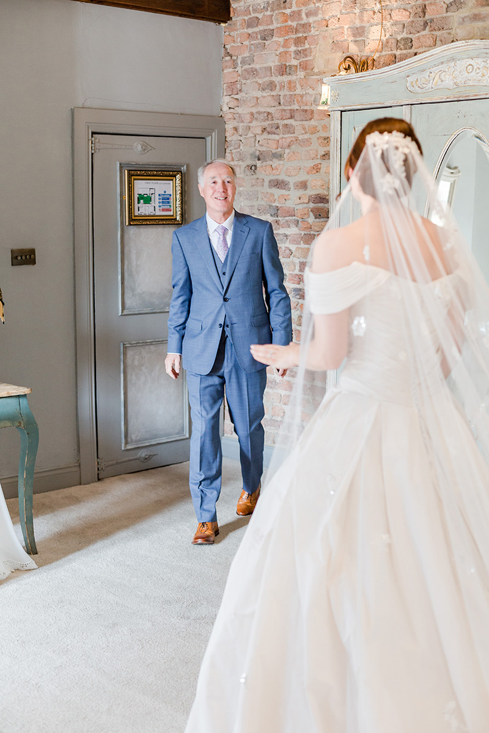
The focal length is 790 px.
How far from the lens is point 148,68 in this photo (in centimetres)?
471

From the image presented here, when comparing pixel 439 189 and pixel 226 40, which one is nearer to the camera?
pixel 439 189

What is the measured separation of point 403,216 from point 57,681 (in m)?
1.88

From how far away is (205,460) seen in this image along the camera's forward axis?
12.5 ft

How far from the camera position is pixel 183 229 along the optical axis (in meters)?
3.82

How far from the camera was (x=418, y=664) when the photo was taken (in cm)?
185

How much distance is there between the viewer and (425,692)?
1.84 m

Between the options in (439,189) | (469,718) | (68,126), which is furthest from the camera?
(68,126)

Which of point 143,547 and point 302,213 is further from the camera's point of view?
point 302,213

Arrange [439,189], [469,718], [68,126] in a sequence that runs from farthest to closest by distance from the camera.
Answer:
[68,126] → [439,189] → [469,718]

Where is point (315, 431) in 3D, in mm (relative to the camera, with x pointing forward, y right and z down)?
(2111, 190, 175)

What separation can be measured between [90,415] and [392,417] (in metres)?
2.93

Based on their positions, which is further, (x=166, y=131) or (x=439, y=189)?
(x=166, y=131)

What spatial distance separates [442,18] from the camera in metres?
3.92

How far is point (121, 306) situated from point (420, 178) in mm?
2869

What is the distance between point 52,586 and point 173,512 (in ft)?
3.29

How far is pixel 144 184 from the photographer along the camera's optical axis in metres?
4.77

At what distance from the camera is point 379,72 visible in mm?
3686

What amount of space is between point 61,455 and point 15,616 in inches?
62.5

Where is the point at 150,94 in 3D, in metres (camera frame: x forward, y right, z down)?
(4.73, -0.57, -1.64)

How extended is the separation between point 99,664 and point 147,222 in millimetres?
2825

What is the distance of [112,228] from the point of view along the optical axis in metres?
4.65

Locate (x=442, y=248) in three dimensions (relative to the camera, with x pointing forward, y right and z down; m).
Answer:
(2.10, 0.53, -0.32)
